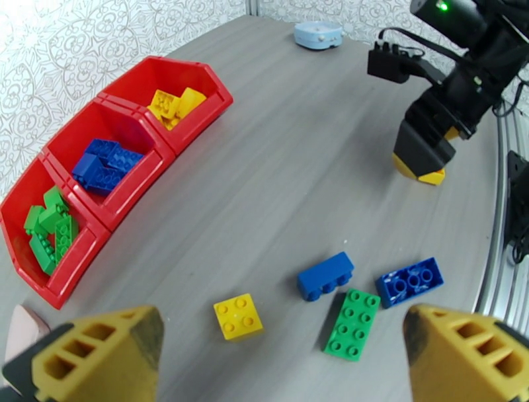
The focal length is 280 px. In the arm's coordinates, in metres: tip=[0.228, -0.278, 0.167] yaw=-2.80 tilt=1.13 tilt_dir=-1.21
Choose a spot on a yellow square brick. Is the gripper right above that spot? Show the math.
Yellow square brick: at (237, 316)
Going straight down, the gripper lands at: (283, 353)
Gap right in the image ≈ -0.037 m
Gap up in the image ≈ 0.028 m
Image right, in the arm's axes = (cos(yaw), sin(yaw)) = (cos(-2.80), sin(-2.80)) = (-0.942, -0.335)
Image up, in the arm's axes = (-sin(yaw), cos(yaw)) = (0.335, -0.942)
Move = gap right × image right + gap up × image up = -0.037 × (-0.942, -0.335) + 0.028 × (0.335, -0.942) = (0.044, -0.014) m
Target = tip + move = (0.228, -0.278) + (0.044, -0.014) = (0.272, -0.292) m
Length of the move = √(0.044² + (-0.014)²) = 0.046 m
Lined up (within 0.02 m)? 0.046 ≥ 0.02, so no
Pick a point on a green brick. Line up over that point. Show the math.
Green brick: at (352, 324)
Going straight down, the gripper lands at: (283, 353)
Gap right in the image ≈ 0.060 m
Gap up in the image ≈ 0.022 m
Image right, in the arm's axes = (cos(yaw), sin(yaw)) = (cos(-2.80), sin(-2.80)) = (-0.942, -0.335)
Image up, in the arm's axes = (-sin(yaw), cos(yaw)) = (0.335, -0.942)
Move = gap right × image right + gap up × image up = 0.060 × (-0.942, -0.335) + 0.022 × (0.335, -0.942) = (-0.049, -0.041) m
Target = tip + move = (0.228, -0.278) + (-0.049, -0.041) = (0.179, -0.319) m
Length of the move = √((-0.049)² + (-0.041)²) = 0.064 m
Lined up already (within 0.02 m)? 0.064 ≥ 0.02, so no
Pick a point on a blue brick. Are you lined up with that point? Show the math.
Blue brick: at (324, 276)
Going straight down, the gripper lands at: (283, 353)
Gap right in the image ≈ 0.036 m
Gap up in the image ≈ 0.065 m
Image right, in the arm's axes = (cos(yaw), sin(yaw)) = (cos(-2.80), sin(-2.80)) = (-0.942, -0.335)
Image up, in the arm's axes = (-sin(yaw), cos(yaw)) = (0.335, -0.942)
Move = gap right × image right + gap up × image up = 0.036 × (-0.942, -0.335) + 0.065 × (0.335, -0.942) = (-0.012, -0.073) m
Target = tip + move = (0.228, -0.278) + (-0.012, -0.073) = (0.216, -0.351) m
Length of the move = √((-0.012)² + (-0.073)²) = 0.074 m
Lined up (within 0.02 m)? 0.074 ≥ 0.02, so no
